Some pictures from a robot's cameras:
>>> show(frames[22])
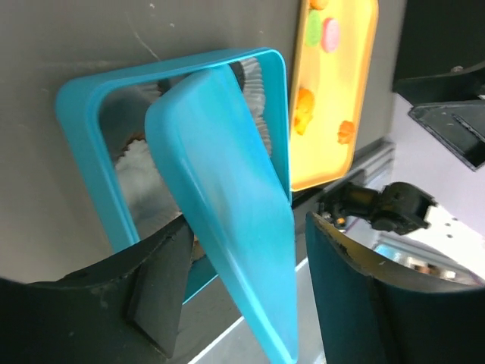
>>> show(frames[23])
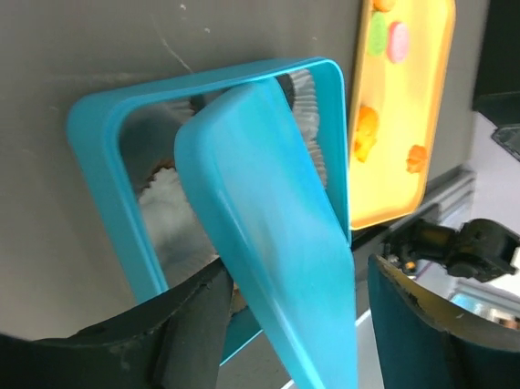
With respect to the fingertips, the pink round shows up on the right side of the frame.
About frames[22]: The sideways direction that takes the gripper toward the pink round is right.
